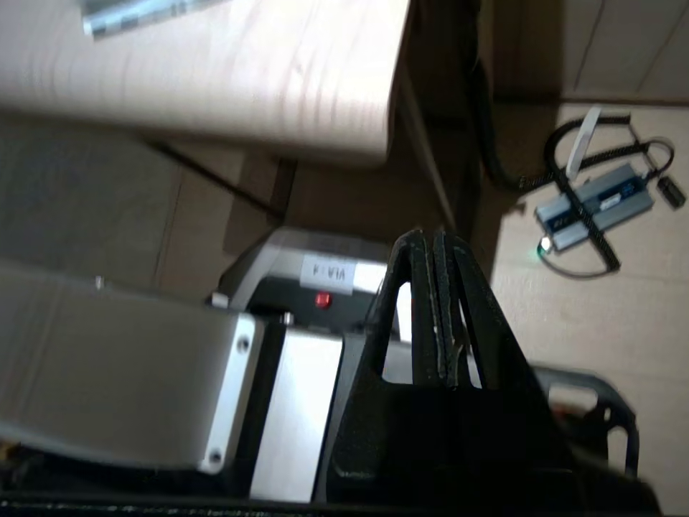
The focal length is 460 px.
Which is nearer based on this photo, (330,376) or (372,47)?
(372,47)

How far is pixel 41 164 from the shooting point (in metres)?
1.58

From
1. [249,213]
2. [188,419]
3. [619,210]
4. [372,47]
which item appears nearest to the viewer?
[372,47]

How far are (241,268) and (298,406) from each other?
592 millimetres

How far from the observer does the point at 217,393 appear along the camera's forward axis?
405 mm

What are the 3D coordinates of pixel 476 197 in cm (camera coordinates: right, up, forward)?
(32.2, 14.8, 111.5)

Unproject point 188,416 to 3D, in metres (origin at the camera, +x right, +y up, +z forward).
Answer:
(-0.120, -0.123, 0.375)

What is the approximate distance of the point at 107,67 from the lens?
0.40 meters

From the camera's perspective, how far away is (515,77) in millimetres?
983

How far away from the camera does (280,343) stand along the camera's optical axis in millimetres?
413

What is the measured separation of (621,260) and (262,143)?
92.3cm

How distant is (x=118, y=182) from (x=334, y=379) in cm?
130.0

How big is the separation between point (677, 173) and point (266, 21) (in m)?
1.00

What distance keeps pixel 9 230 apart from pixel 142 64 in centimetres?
147.3

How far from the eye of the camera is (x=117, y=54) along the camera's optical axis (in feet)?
1.31

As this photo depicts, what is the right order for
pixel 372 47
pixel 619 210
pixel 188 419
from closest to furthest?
pixel 372 47 < pixel 188 419 < pixel 619 210

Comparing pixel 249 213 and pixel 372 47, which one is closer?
pixel 372 47

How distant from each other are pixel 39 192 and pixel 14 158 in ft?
0.57

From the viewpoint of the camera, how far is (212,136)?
1.270ft

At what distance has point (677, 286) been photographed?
0.94 metres

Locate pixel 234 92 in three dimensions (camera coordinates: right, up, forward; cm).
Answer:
(-8.2, 12.4, 35.8)

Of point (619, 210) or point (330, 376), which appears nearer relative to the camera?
point (330, 376)

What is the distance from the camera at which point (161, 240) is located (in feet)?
4.49
